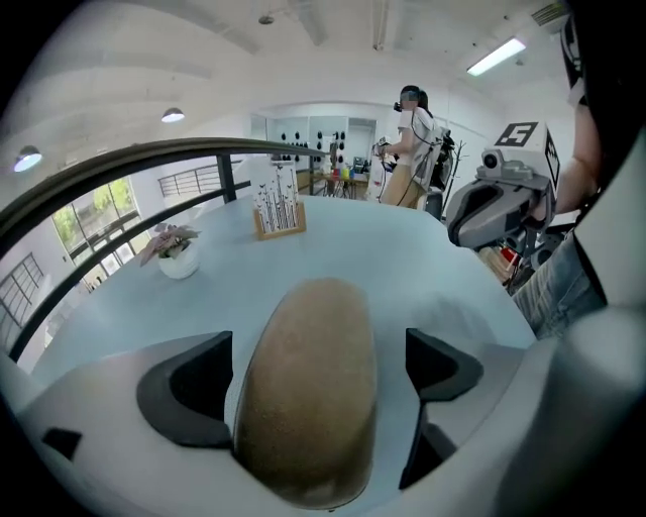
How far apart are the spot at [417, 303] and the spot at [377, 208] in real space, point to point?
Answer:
Approx. 16.9 inches.
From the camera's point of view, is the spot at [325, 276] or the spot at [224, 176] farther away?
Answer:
The spot at [224, 176].
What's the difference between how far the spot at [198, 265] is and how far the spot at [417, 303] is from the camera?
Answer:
Approx. 1.8 inches.
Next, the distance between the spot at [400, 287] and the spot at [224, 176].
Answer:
Approx. 31.5 inches.
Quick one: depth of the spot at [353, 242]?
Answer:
Approx. 11.1 inches.
